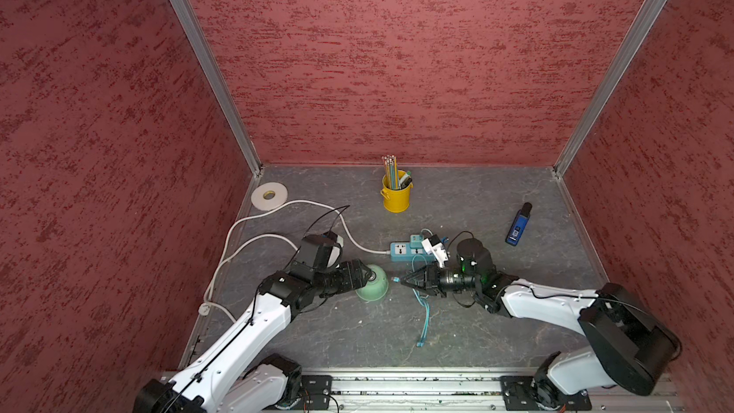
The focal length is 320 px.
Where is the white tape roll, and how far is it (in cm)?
(264, 199), 112.5 cm
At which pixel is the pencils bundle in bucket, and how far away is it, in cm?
(392, 184), 104.2 cm
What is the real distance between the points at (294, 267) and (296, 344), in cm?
32.0
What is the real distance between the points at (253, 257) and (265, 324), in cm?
52.9
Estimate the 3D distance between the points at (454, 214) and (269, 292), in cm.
70.3
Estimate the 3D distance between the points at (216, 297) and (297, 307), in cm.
49.2
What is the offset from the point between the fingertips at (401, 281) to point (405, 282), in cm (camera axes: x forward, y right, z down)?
-1.0, 1.1, 0.0
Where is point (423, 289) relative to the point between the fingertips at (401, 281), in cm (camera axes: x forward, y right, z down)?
-4.8, 5.2, 0.5
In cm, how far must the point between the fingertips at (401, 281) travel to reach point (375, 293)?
7.6
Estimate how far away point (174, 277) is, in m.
0.815
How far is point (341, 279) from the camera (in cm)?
71.8
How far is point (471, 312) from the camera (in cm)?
88.3
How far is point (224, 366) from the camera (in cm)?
44.3
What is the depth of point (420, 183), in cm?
118.9
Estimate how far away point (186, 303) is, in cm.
86.3
